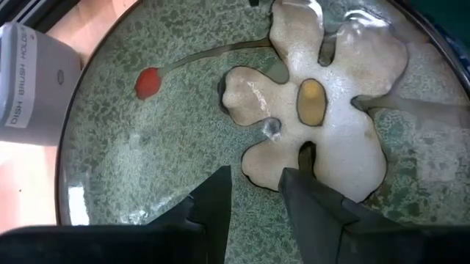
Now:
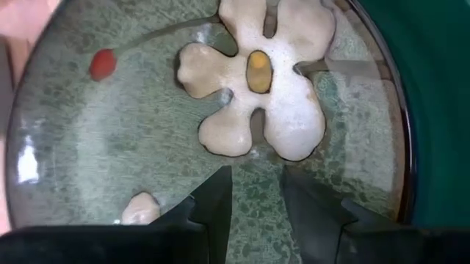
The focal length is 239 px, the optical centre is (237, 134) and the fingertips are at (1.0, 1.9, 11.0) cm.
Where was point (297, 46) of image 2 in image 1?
[357, 78]
